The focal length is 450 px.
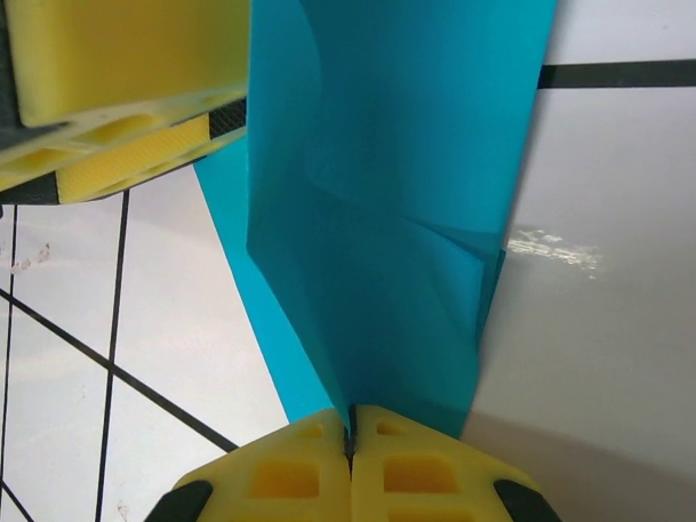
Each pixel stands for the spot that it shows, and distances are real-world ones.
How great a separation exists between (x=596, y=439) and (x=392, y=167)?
0.061 m

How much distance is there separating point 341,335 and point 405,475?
0.029 m

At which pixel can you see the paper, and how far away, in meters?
(388,217), 0.091 meters

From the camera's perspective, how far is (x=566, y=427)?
77 millimetres

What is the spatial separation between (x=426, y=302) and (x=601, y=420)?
3.5cm

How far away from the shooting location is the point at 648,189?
70 millimetres

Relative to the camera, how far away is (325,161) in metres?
0.091

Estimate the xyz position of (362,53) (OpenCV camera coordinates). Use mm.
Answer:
(3, -42, 91)

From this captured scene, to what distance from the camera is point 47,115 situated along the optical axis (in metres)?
0.047

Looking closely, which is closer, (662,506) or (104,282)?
(662,506)

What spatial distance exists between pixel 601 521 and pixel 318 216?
2.85 inches

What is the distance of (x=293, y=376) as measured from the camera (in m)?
0.113

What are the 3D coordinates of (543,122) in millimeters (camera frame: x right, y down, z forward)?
(34, -24, 79)

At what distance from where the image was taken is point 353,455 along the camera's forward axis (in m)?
0.070

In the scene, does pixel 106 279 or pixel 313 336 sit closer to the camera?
pixel 313 336

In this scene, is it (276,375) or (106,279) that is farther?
(106,279)

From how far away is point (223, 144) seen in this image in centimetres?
12.1

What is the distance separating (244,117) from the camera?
0.105 metres
